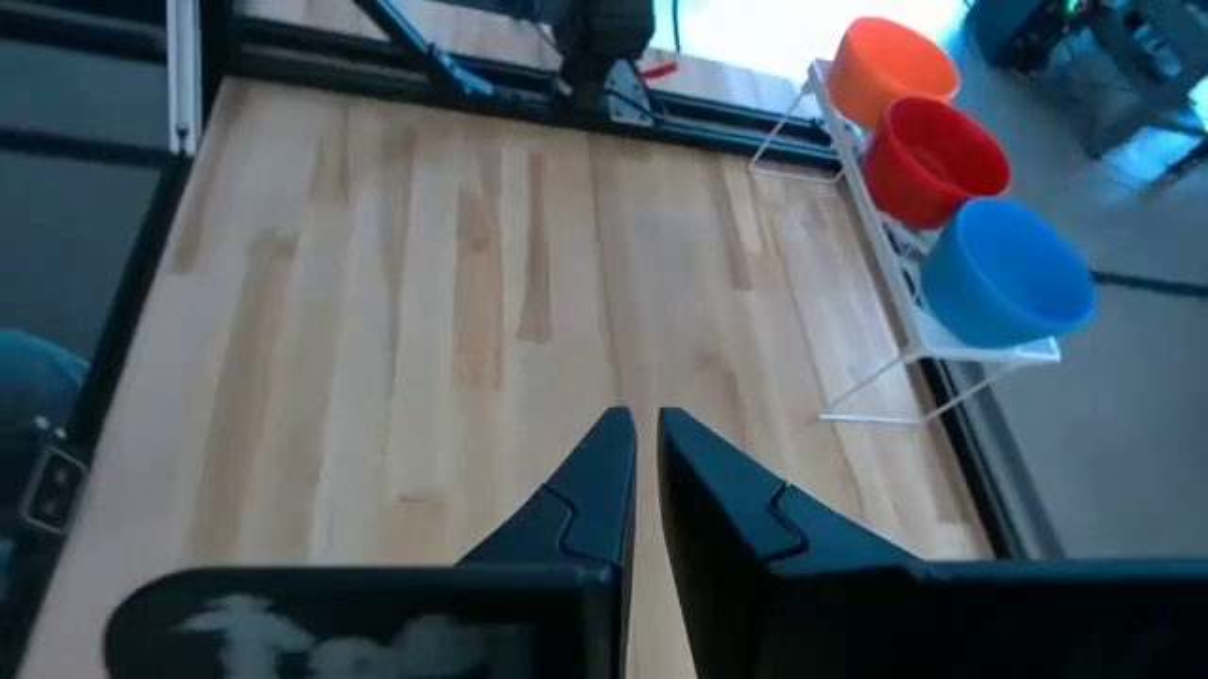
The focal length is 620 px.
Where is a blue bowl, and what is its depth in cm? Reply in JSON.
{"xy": [1001, 300], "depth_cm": 43.0}
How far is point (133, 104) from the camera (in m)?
0.556
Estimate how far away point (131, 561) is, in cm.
38.1
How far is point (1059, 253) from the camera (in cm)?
48.5
